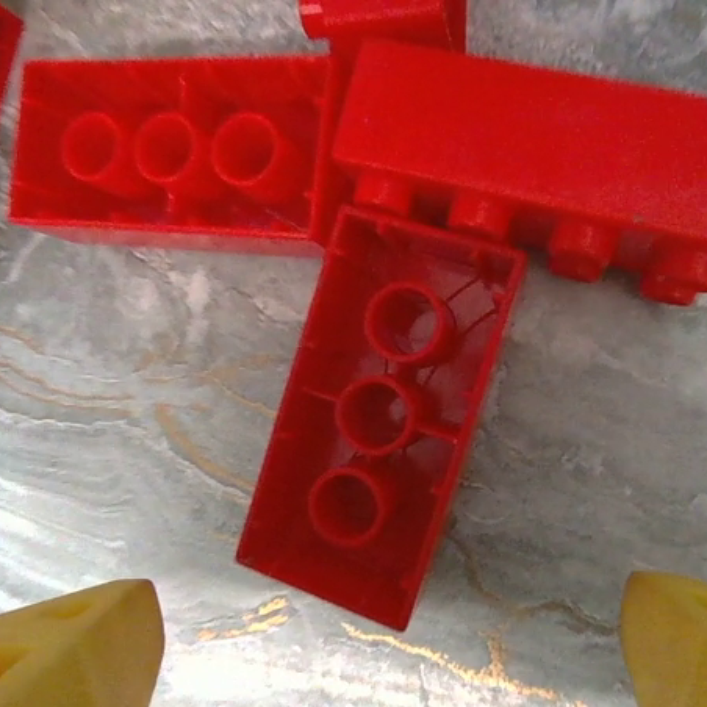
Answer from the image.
| the long red lego located at <412, 301> width across (cm) | 3.1 |
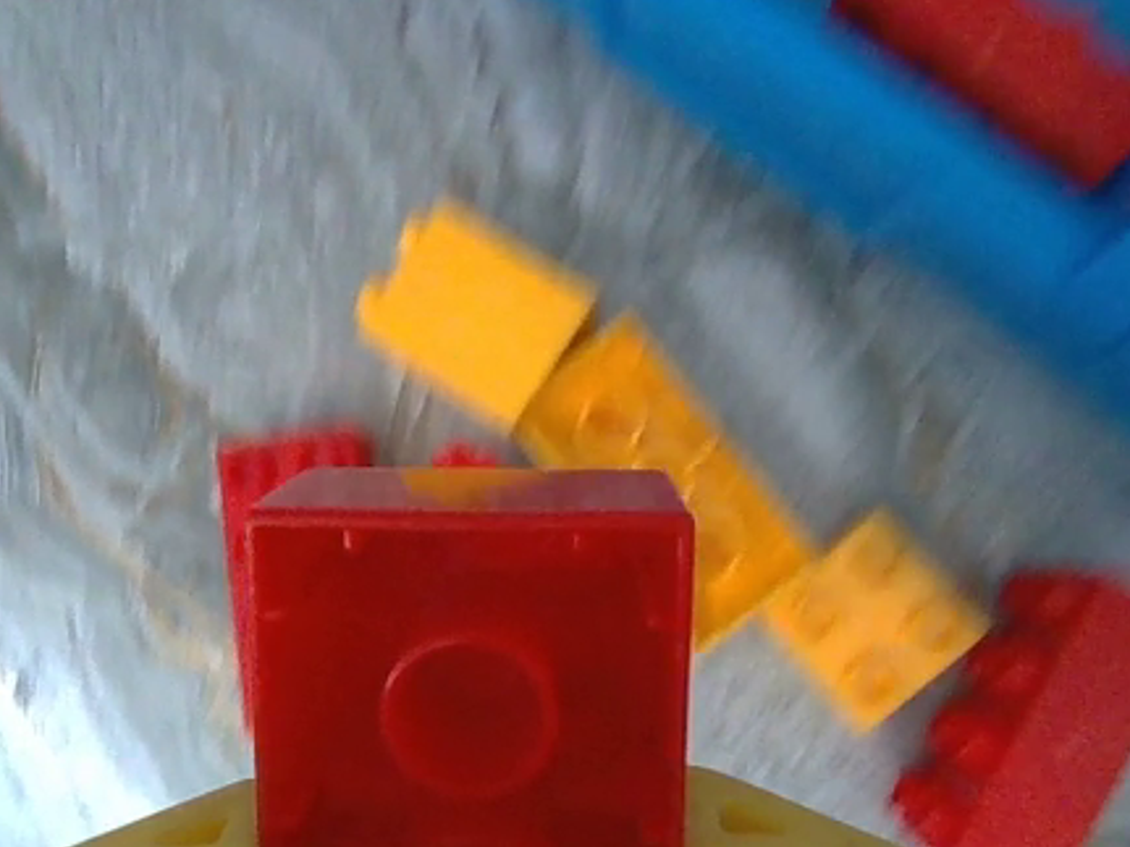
| the small yellow brick located at <876, 625> width across (cm) | 3.3 |
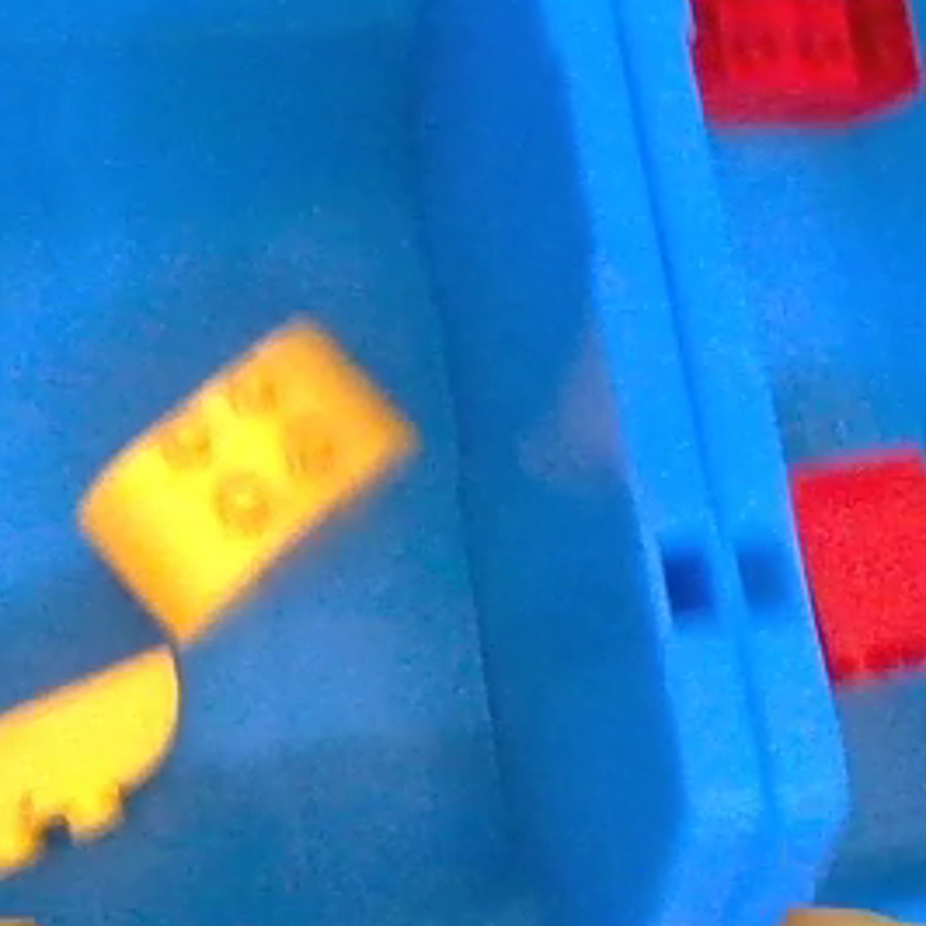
| the yellow-orange lego located at <287, 433> width across (cm) | 3.3 |
